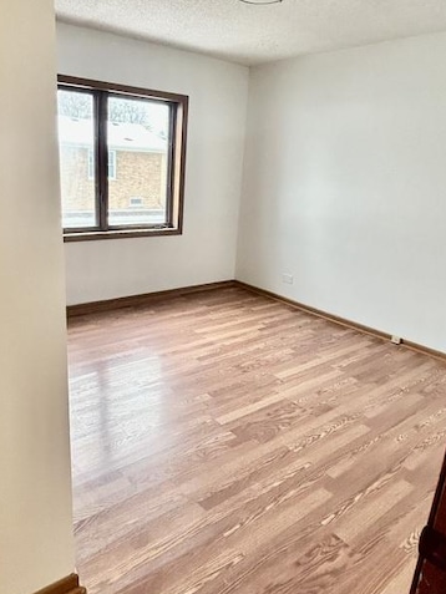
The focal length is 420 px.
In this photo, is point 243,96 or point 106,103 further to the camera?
point 243,96

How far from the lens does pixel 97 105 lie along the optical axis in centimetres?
369

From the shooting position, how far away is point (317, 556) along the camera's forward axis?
170 cm

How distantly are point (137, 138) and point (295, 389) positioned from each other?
2802 millimetres

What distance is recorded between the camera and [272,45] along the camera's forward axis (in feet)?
12.2

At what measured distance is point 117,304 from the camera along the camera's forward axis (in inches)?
168

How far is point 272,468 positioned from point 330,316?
239 centimetres

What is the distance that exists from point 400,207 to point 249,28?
1878mm

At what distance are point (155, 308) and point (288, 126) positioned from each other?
2311 millimetres

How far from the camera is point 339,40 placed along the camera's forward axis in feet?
11.5

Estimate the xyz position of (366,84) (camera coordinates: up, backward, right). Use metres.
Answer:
(1.84, -3.66, 1.22)

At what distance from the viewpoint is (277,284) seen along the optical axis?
15.6ft

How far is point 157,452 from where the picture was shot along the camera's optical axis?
2197 mm

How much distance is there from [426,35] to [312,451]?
125 inches

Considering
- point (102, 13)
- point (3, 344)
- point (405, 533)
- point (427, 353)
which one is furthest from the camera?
point (427, 353)

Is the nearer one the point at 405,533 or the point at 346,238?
the point at 405,533

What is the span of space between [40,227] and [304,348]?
2845 mm

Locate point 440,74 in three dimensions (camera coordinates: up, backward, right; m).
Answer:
(1.69, -3.25, 1.63)

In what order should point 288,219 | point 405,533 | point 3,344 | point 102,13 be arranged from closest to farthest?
1. point 3,344
2. point 405,533
3. point 102,13
4. point 288,219

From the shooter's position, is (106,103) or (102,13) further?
(106,103)

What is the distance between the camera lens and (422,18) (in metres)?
2.92

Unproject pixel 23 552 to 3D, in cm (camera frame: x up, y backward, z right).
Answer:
(-80, -130, -63)

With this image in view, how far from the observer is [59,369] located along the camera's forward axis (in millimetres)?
1226
